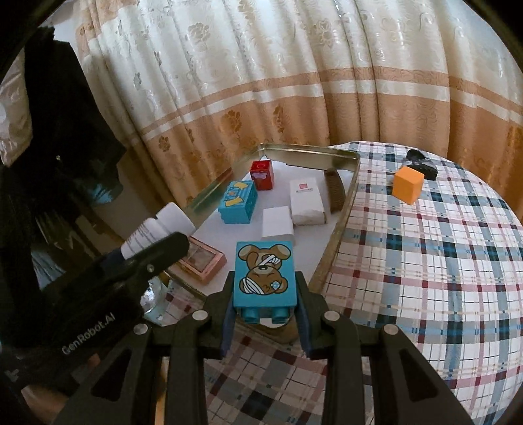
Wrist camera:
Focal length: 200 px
Suppose the picture is shown in a mirror. Does the plaid cloth at column 407, row 272 then appear on the right? no
Is the plaid cloth at column 407, row 272 closer to the right or left edge of the photo? right
